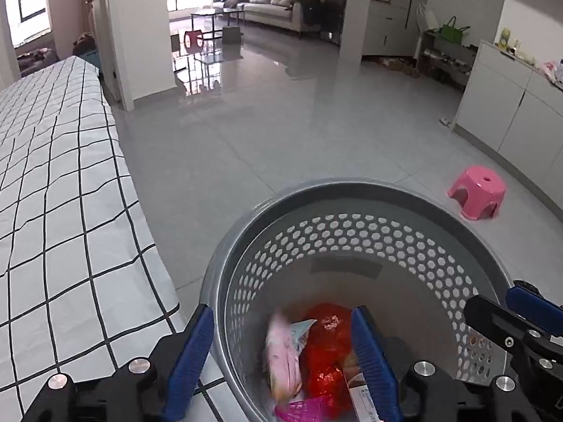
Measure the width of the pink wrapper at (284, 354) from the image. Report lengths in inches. Something like 1.6 inches.
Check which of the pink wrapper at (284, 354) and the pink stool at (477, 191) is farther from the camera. The pink stool.
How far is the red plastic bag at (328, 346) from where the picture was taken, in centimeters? Depth: 35.0 centimeters.
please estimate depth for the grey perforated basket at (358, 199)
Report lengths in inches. Roughly 11.1 inches from the viewpoint.
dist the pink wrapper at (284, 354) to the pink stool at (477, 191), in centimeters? I'd say 141.5 centimeters.
